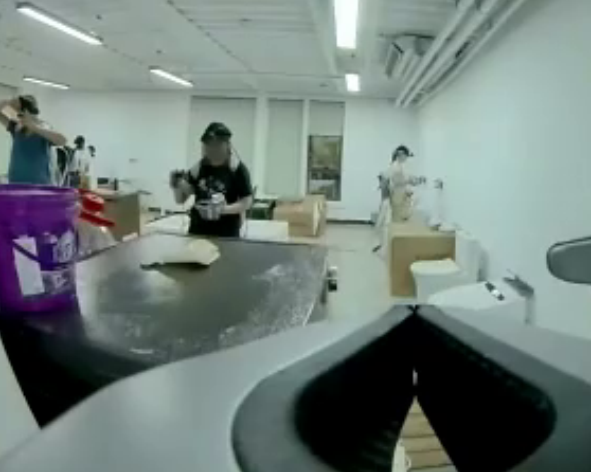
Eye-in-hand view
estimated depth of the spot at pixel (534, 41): 1464 mm.
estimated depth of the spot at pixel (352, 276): 3867 mm.
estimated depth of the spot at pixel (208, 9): 2988 mm.
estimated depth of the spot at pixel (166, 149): 5110 mm.
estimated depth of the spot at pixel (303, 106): 4827 mm.
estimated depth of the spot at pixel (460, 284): 2591 mm.
